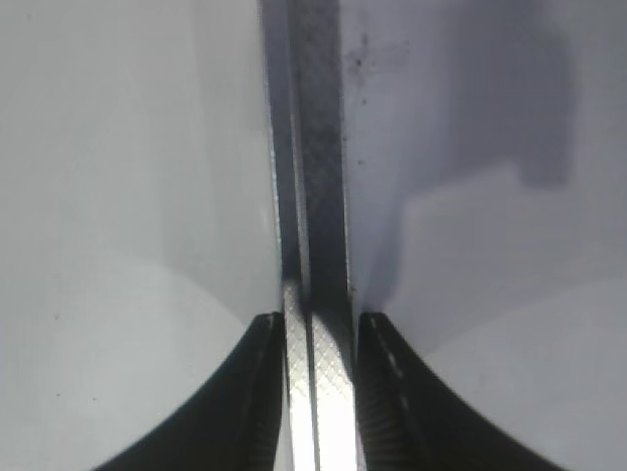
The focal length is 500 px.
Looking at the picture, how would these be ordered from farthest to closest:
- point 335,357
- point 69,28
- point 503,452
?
point 335,357 > point 69,28 > point 503,452

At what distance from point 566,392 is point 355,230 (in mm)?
67

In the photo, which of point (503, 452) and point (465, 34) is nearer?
point (503, 452)

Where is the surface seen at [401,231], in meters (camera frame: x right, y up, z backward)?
(0.020, 0.001, -0.111)

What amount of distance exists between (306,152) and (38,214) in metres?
0.058

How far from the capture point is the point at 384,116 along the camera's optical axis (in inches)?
4.09

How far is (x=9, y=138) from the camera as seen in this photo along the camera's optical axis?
3.99 inches

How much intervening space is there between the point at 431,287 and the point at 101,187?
0.076 metres

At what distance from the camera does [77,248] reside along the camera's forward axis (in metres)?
0.109

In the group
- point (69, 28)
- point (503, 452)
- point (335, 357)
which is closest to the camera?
point (503, 452)

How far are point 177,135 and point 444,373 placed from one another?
8.3 cm

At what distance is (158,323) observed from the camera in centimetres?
11.5

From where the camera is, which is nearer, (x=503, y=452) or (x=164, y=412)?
(x=503, y=452)

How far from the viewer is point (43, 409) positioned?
0.389 ft

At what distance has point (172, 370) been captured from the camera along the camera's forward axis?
118mm

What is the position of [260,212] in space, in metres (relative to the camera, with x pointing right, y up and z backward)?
(-0.012, 0.005, -0.109)

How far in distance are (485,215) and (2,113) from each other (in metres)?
0.104

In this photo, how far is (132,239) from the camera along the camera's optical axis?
0.110 metres

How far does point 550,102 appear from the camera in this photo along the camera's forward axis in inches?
4.13

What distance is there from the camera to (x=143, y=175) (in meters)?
0.106

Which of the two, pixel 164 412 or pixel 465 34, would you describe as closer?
pixel 465 34

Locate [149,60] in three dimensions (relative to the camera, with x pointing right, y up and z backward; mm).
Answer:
(-33, 36, -100)
